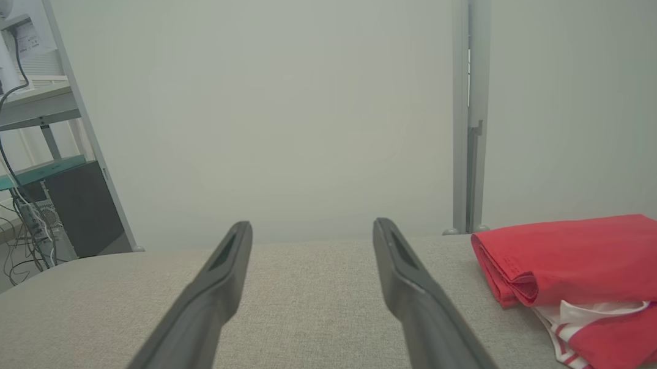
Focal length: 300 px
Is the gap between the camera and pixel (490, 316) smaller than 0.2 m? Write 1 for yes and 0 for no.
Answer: 0
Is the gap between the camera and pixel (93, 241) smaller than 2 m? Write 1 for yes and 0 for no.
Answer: 1
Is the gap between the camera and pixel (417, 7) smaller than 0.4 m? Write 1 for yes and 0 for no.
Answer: 0
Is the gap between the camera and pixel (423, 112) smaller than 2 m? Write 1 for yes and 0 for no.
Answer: 1
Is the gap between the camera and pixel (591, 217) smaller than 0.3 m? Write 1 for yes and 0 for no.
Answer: 0
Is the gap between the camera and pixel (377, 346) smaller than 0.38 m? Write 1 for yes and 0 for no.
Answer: 1
